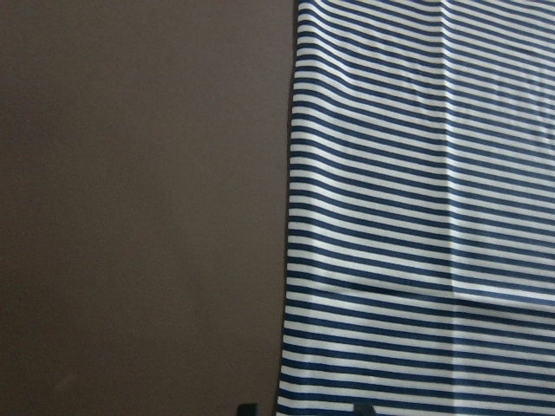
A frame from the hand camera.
[request] How far away from the viewer does the point at (401, 374) sit?
a: 18.5 cm
b: 10.4 cm
[reply] a
[request] Tell me the distance from the viewpoint to the point at (236, 69).
a: 9.3 cm
b: 40.3 cm
c: 19.4 cm
[reply] c
[request] How much is the distance from the point at (264, 359) to the point at (316, 279)?
a: 7.4 cm
b: 4.2 cm
c: 1.3 cm
d: 2.3 cm
[reply] b
[request] Estimate the camera's range to the point at (7, 162).
a: 16.6 cm
b: 8.5 cm
c: 32.5 cm
[reply] a
[request] If I'm looking through this camera, how far away is the point at (299, 273)?
a: 18.2 cm
b: 35.9 cm
[reply] a
[request] is the point at (242, 349) closer than 10 cm to the camera
a: Yes
b: No
[reply] b
[request] What's the depth of the point at (316, 279) in this frame?
a: 5.6 cm
b: 10.1 cm
c: 18.3 cm
d: 33.1 cm
[reply] c
